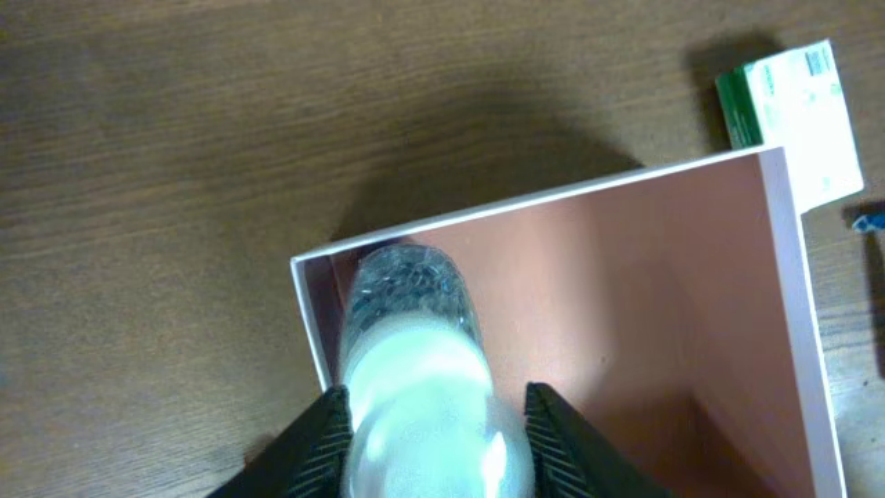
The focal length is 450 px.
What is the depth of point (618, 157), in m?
0.26
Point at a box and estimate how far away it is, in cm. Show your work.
Position in the image: (781, 98)
Opposite edges: (770, 57), (813, 206)
Span in pixels = sqrt((813 - 770)**2 + (206 - 57)**2) = 155 px
Actual span ~ 8.4 cm
Depth = focal length * actual span / span in pixels = 450 * 8.4 / 155 = 24.4 cm
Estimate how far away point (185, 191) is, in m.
0.24
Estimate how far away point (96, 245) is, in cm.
23.3
